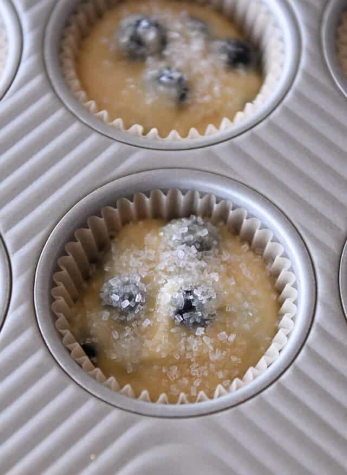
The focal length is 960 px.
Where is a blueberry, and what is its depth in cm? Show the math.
Position in the image: (193, 233)
Edges: (165, 228), (219, 238)
Span in the image = √((219 − 165)² + (238 − 228)²) = 55 px
True span ≈ 1.5 cm
Distance from the camera = focal length × true span / span in the image = 960 × 1.5 / 55 = 26.2 cm
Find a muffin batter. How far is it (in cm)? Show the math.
Position in the image: (168, 322)
Edges: (71, 327), (276, 292)
Span in the image = √((276 − 71)² + (327 − 292)²) = 208 px
True span ≈ 5.6 cm
Distance from the camera = focal length × true span / span in the image = 960 × 5.6 / 208 = 25.8 cm
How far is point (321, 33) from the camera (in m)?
0.29
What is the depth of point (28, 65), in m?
0.28
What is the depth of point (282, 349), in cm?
25.0
